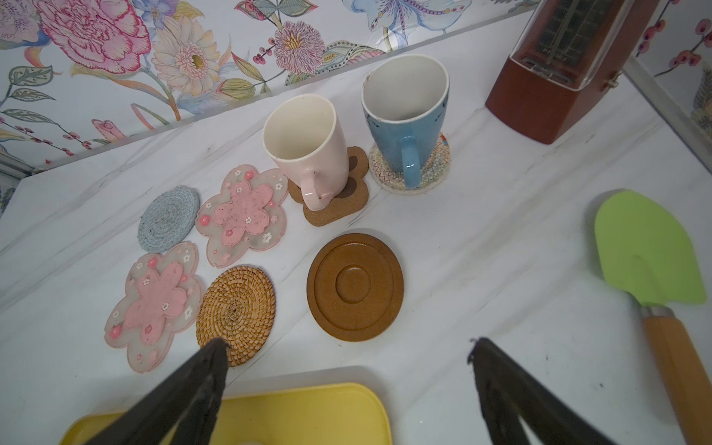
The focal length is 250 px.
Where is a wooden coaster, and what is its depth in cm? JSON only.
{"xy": [354, 280], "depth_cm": 28.0}
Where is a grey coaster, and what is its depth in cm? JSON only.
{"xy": [167, 223], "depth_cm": 39.1}
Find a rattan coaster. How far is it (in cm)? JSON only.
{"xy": [236, 317], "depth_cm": 30.1}
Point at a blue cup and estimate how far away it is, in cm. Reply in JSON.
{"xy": [406, 87], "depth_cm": 26.8}
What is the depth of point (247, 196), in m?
0.375
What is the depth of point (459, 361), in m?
0.232
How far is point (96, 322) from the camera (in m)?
0.355
